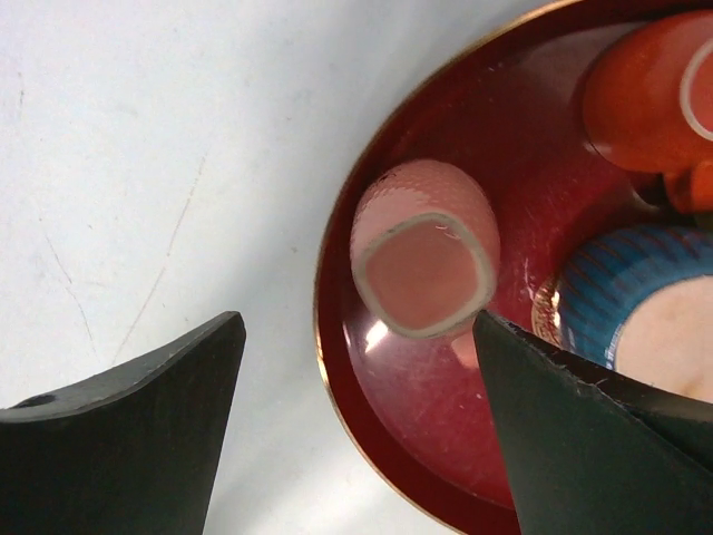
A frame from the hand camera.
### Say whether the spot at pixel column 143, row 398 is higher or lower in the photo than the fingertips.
Lower

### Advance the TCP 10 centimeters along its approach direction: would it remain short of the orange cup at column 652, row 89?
No

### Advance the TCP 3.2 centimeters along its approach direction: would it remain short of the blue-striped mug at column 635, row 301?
No

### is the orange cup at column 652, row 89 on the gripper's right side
Yes

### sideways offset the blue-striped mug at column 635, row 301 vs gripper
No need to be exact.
Right by 0.11 meters

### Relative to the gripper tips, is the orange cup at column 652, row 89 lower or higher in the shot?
Higher

